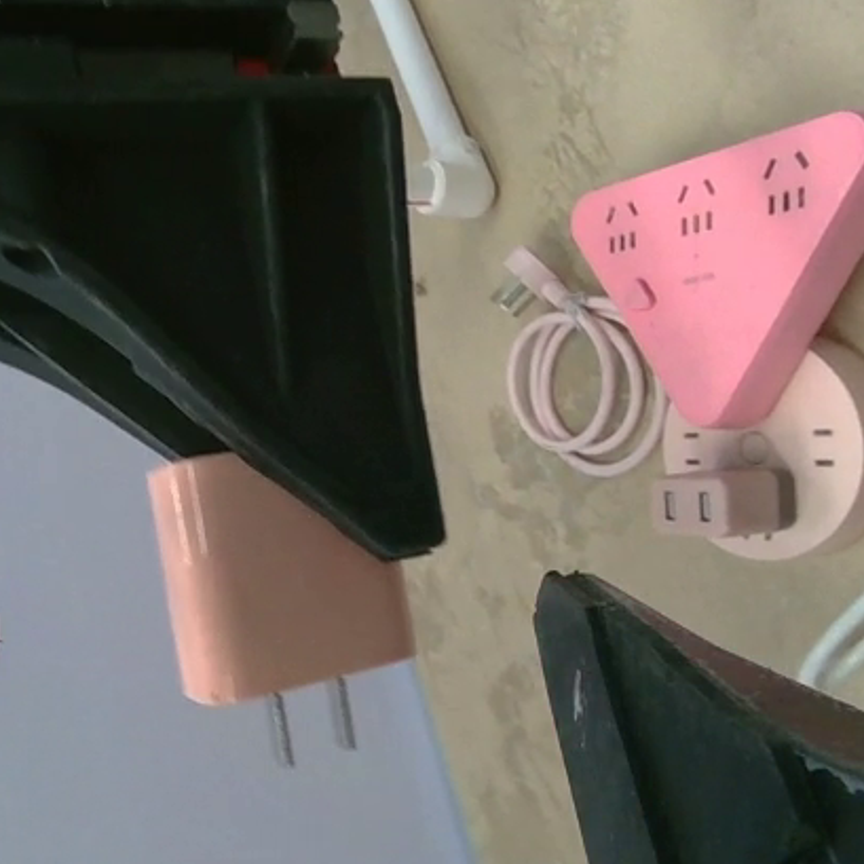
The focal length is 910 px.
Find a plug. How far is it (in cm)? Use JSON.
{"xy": [286, 603], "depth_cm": 15.6}
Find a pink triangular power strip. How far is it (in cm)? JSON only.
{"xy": [721, 241], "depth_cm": 37.5}
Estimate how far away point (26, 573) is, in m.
0.660
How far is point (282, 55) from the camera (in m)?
0.153
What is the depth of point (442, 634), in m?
0.671
